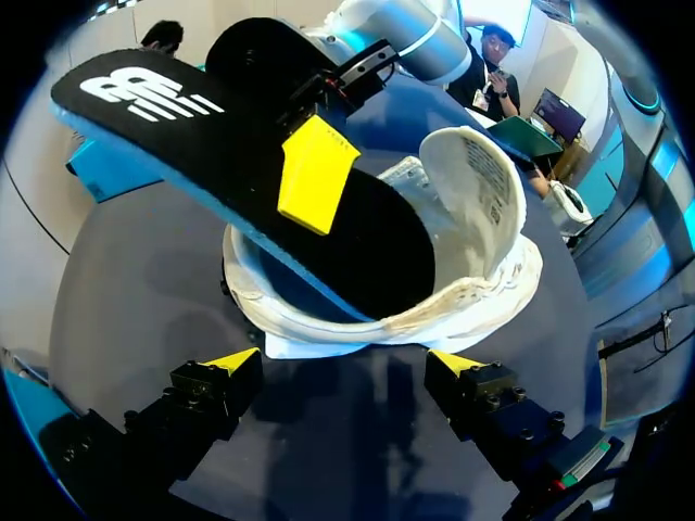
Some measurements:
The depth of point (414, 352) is 0.186 m.
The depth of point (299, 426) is 0.150 m.
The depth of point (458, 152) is 0.084 m.
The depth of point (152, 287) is 0.195 m.
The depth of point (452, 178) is 0.106 m.
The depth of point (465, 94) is 0.864 m.
